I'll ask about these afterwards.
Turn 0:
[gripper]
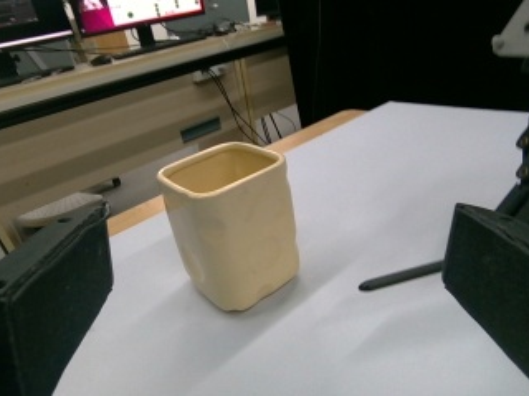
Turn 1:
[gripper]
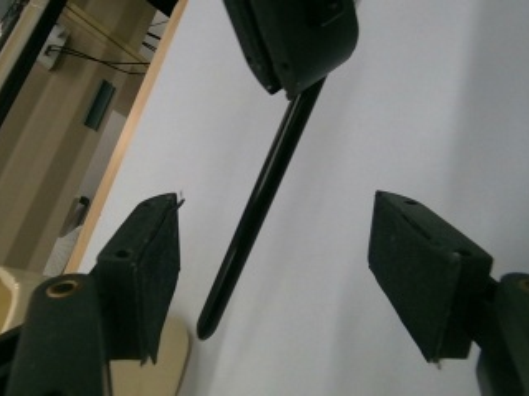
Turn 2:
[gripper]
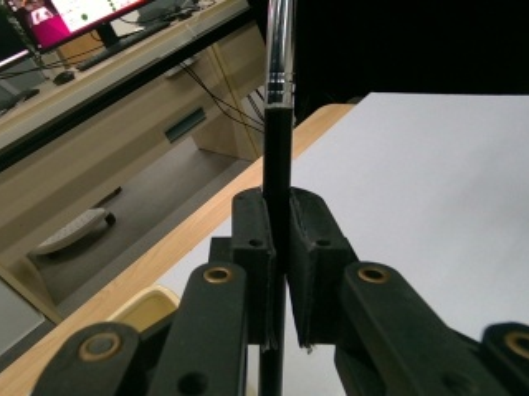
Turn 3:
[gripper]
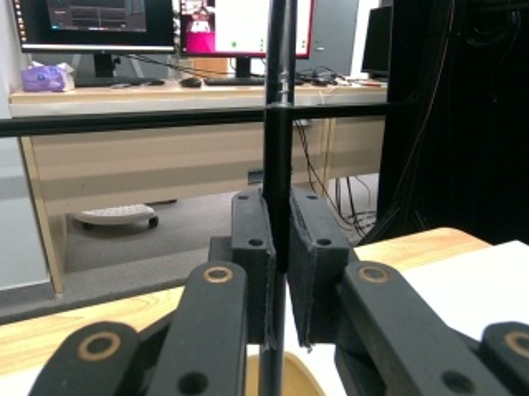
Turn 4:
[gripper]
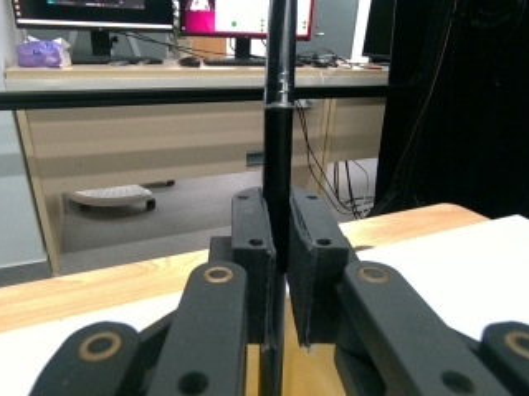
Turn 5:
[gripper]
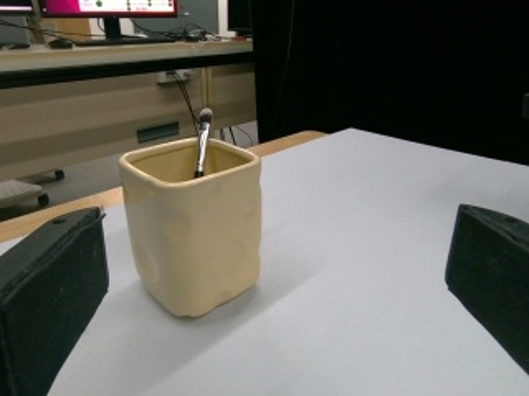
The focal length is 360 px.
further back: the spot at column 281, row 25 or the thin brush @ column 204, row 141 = spot at column 281, row 25
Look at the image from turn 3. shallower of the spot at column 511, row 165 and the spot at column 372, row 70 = spot at column 511, row 165
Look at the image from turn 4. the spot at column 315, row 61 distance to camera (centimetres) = 161
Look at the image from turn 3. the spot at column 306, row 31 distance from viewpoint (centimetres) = 168
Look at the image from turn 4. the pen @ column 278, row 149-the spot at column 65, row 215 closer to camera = pen @ column 278, row 149
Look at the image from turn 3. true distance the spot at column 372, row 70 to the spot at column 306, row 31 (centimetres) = 64
